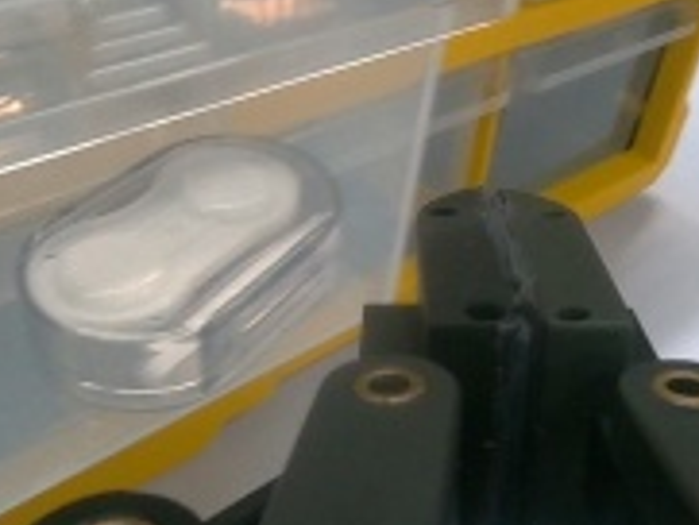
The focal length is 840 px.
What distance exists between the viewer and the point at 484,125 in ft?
1.006

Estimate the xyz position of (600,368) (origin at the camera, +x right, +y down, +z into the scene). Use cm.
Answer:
(2.8, 1.2, 9.0)

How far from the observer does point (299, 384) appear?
1.009 feet

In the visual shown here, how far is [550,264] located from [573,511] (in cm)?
3.1

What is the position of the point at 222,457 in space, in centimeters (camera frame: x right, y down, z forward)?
(-4.2, 6.5, 28.0)

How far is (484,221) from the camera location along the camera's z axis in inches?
4.93

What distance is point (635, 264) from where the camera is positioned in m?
0.377

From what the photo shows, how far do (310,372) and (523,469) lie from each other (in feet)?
0.724

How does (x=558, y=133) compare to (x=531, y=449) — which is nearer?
(x=531, y=449)

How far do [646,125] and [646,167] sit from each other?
0.020 m

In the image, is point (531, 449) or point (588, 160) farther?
point (588, 160)

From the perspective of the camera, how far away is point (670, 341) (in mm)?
338

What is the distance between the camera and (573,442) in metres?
0.092

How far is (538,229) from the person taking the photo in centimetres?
12.2

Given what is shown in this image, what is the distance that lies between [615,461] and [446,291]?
0.030 metres

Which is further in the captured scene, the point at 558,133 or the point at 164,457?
the point at 558,133

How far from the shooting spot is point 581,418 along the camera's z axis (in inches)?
3.59
